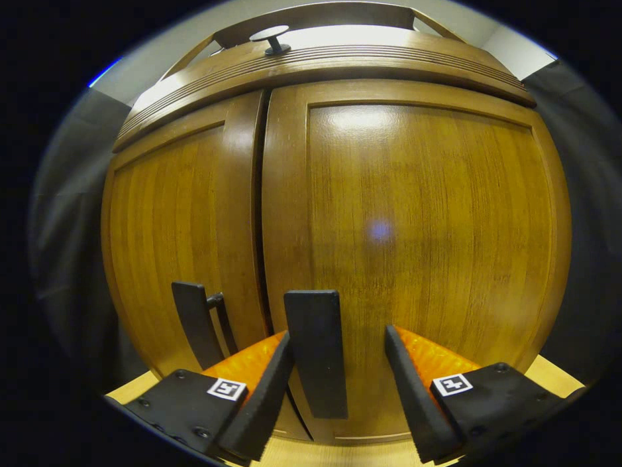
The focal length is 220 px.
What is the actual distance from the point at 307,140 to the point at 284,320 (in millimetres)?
157

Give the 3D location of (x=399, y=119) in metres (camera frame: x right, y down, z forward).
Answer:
(0.065, -0.101, 0.131)

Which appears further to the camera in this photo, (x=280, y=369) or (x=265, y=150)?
(x=265, y=150)

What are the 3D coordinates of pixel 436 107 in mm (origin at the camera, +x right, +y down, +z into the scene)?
(98, -120, 123)

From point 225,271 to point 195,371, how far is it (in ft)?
0.603

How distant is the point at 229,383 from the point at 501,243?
0.660ft

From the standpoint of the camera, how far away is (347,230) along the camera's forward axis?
0.466 ft

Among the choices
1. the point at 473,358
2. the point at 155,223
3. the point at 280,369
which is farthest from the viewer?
the point at 155,223

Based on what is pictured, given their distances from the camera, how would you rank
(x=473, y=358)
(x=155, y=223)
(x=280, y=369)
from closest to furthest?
(x=280, y=369)
(x=473, y=358)
(x=155, y=223)

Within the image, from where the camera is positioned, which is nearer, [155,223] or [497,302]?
[497,302]

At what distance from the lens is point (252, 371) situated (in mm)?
84

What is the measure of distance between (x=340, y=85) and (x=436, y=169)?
11.4 centimetres

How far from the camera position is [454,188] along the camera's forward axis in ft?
0.408

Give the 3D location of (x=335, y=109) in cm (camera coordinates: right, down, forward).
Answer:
(1.6, -11.2, 14.2)

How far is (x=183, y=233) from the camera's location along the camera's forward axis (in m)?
0.176

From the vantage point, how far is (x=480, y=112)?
0.368 ft

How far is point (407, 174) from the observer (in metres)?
0.132

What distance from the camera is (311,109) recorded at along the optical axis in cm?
14.7

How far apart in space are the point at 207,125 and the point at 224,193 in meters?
0.089

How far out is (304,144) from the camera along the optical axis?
0.481 ft

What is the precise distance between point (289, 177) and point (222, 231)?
2.86 inches

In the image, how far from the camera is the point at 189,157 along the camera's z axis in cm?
17.2

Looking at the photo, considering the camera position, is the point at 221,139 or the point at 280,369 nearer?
the point at 280,369
